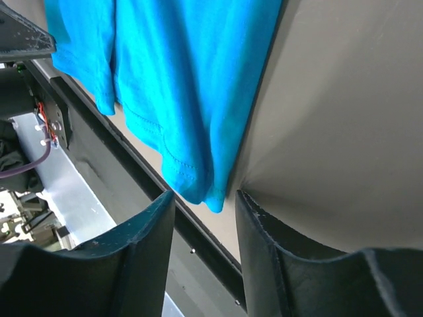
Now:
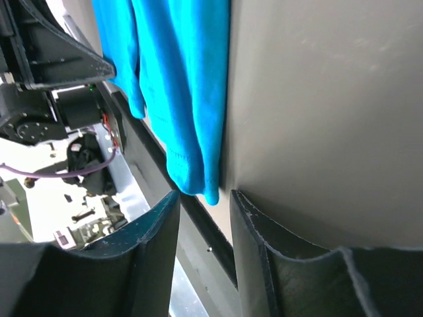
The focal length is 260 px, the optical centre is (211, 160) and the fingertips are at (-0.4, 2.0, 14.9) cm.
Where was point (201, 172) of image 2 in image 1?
[206, 179]
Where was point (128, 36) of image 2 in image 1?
[103, 20]
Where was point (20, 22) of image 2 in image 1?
out of view
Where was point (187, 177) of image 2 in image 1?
[192, 186]
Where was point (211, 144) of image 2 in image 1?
[228, 155]
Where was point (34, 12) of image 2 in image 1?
out of view
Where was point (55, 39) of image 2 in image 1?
out of view
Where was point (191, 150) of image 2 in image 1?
[199, 160]
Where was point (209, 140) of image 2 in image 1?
[227, 151]
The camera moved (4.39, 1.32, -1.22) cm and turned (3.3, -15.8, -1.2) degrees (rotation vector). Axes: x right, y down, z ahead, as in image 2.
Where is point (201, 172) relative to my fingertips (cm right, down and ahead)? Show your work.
Same point in image 1: (206, 179)
Lens distortion: small
With the camera's turn undone = (206, 179) rotated by (-3.3, 15.8, 1.2) degrees = (279, 196)
Shift in x = 279 - 201 = 78 px
Pixels from centre = 279 - 211 = 68 px
Depth = (focal length · move right - pixels from centre · move ahead) / shift = (260 · 4.39 - 68 · (-1.22)) / 78 = (1141.4 - (-82.96)) / 78 = 1224.36 / 78 = 15.7 cm
Right of the camera = (x - centre x) · depth / focal length = (201 - 211) · 15.7 / 260 = -0.6 cm
Down from the camera = (y - centre y) · depth / focal length = (172 - 160) · 15.7 / 260 = 0.7 cm
From the fingertips = (right, down, depth) - fingertips = (-0.6, 0.7, 15.7) - (-0.4, 2.0, 14.9) = (-0.2, -1.3, 0.8) cm
Would the fingertips close on that exact spot? maybe
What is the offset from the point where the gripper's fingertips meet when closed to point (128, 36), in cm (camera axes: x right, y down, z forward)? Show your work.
Same point in image 1: (103, 20)
Lens distortion: small
With the camera's turn undone = (103, 20) rotated by (-3.3, 15.8, 1.2) degrees = (184, 46)
Shift in x = 184 - 128 = 56 px
Pixels from centre = 184 - 211 = -27 px
Depth = (focal length · move right - pixels from centre · move ahead) / shift = (260 · 4.39 - (-27) · (-1.22)) / 56 = (1141.4 - 32.94) / 56 = 1108.46 / 56 = 19.8 cm
Right of the camera ≈ -6.4 cm
Down from the camera ≈ -9.6 cm
From the fingertips = (right, down, depth) - fingertips = (-6.4, -9.6, 19.8) - (-0.4, 2.0, 14.9) = (-6.0, -11.6, 4.9) cm
Would the fingertips close on that exact spot? no
